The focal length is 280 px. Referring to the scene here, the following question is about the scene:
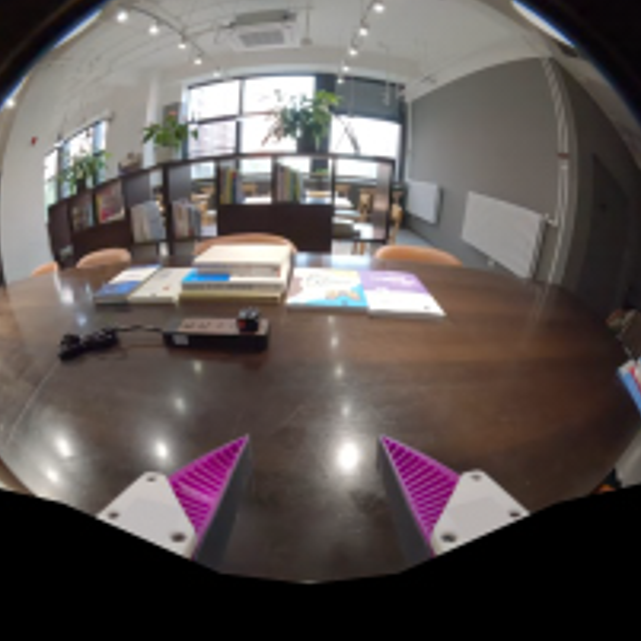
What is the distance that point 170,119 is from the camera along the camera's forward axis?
151.0 centimetres

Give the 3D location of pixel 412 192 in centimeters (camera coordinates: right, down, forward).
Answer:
(192.0, -263.8, 511.2)

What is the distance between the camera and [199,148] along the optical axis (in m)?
5.21

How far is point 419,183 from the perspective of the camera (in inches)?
186.62

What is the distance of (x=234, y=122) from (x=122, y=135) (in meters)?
2.85

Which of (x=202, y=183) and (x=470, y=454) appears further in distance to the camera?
(x=202, y=183)

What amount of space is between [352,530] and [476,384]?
0.35 meters

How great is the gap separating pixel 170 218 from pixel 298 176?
38.14 inches

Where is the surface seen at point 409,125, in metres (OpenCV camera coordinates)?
(2.031, -4.356, 4.844)

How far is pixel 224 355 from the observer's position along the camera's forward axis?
19.28 inches

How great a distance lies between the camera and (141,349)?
0.48 meters

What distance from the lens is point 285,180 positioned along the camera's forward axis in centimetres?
166.9

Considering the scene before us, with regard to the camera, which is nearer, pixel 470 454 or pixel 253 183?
pixel 470 454

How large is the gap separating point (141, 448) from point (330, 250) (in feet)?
5.63

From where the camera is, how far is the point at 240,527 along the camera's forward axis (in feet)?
0.74

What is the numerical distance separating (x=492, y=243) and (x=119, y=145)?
25.381 feet

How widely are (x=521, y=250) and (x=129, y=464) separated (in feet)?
10.70

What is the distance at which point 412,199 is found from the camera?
5157mm

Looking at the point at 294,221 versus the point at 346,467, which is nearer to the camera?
the point at 346,467

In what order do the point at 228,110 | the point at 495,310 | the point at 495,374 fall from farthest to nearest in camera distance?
the point at 228,110 → the point at 495,310 → the point at 495,374

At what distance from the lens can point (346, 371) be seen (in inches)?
18.58

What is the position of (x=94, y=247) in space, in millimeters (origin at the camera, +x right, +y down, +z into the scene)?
(-1969, -672, 1763)

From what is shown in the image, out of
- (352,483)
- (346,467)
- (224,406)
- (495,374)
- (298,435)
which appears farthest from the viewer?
(495,374)
